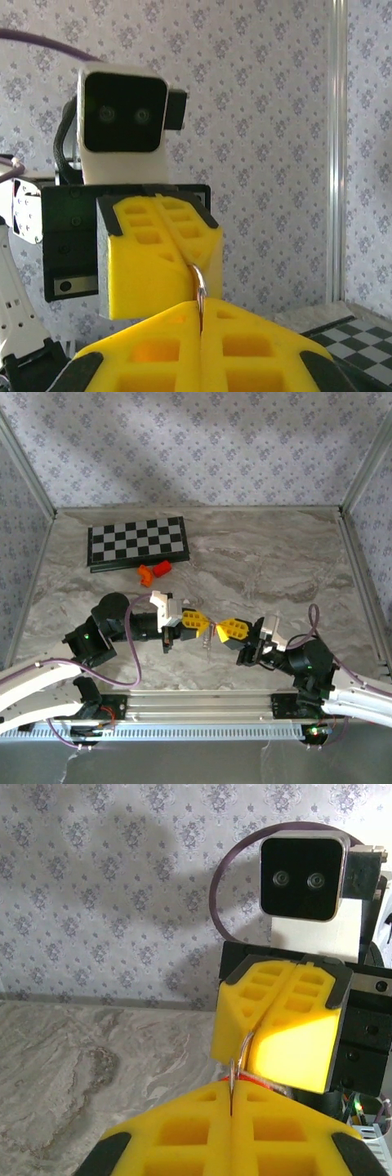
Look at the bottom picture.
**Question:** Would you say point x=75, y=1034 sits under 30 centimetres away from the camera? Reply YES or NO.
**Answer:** NO

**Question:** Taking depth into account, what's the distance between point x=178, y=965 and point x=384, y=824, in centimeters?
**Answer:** 50.6

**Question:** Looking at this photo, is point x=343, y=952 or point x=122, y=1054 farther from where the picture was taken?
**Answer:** point x=122, y=1054

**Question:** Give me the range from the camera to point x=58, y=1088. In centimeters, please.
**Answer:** 53.7

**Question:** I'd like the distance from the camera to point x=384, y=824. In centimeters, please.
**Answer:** 55.5

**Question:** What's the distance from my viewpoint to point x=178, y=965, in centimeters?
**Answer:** 76.2

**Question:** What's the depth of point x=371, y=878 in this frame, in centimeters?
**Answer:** 15.0

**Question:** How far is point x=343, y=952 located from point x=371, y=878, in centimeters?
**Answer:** 7.8

